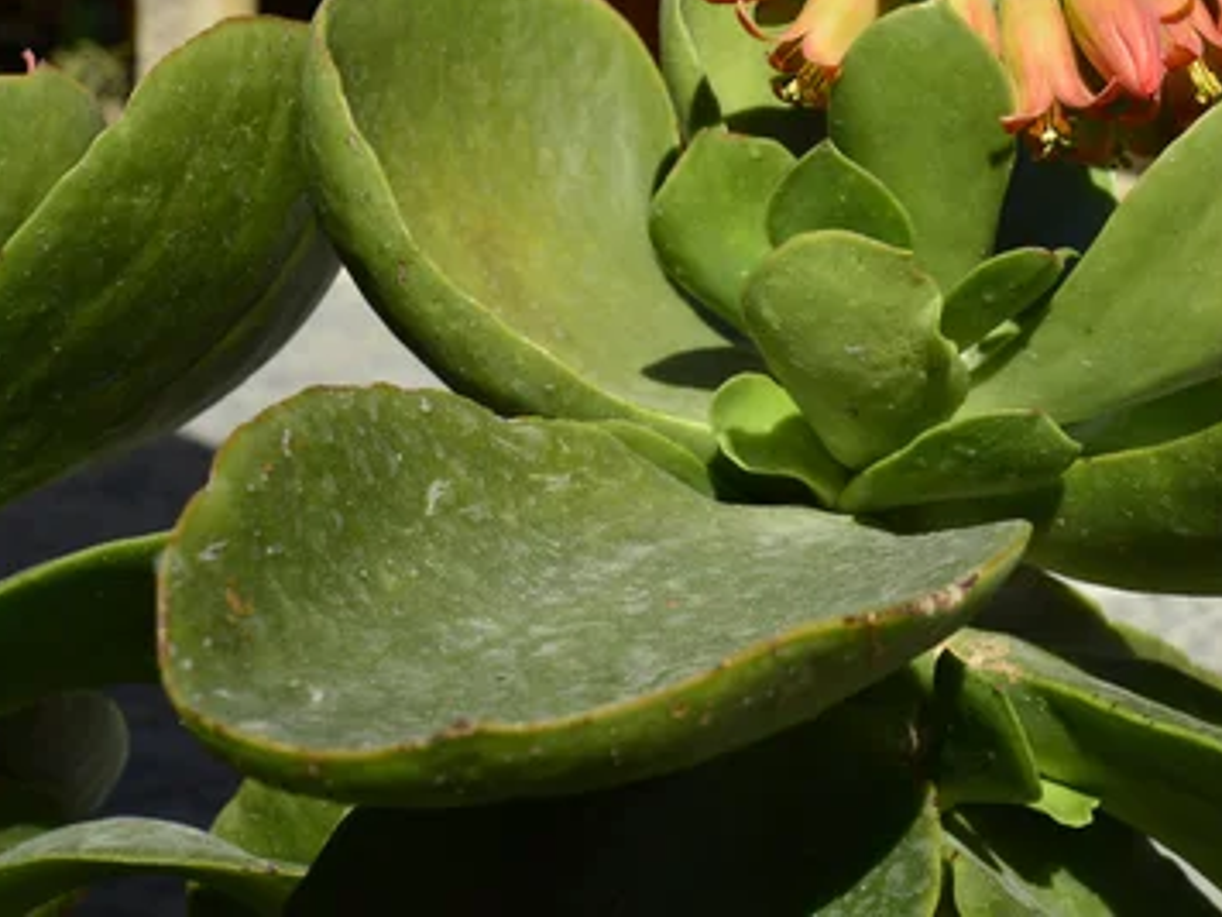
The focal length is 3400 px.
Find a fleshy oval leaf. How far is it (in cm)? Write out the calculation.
Position in the image: (520, 602)
Edges: (163, 595), (973, 609)
Span in pixels = √((973 − 163)² + (609 − 595)²) = 810 px
True span ≈ 11.2 cm
Distance from the camera = focal length × true span ÷ span in pixels = 3400 × 11.2 ÷ 810 = 47.0 cm
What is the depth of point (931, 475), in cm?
48.1
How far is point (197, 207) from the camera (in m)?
0.480
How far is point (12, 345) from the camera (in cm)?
48.0
